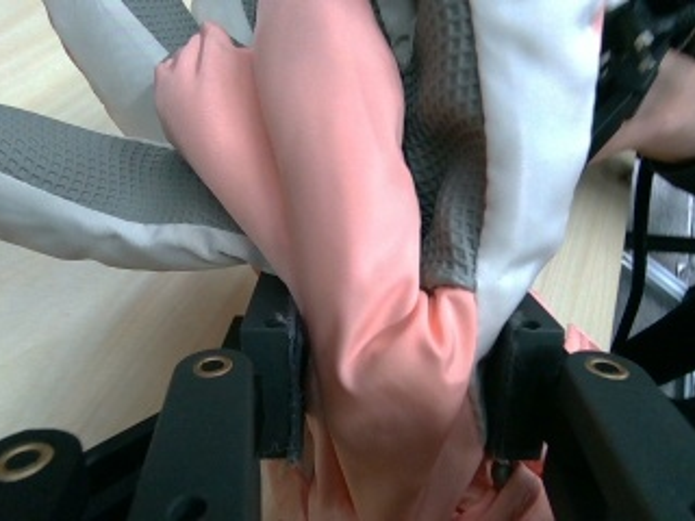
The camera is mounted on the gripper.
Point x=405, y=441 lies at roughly 0.08 m from the camera.
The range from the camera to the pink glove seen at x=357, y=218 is 0.07 m.
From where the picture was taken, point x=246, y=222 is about 0.08 m away.
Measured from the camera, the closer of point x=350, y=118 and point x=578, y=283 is point x=350, y=118.
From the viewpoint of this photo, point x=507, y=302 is 0.08 m away.
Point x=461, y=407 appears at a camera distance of 0.08 m.
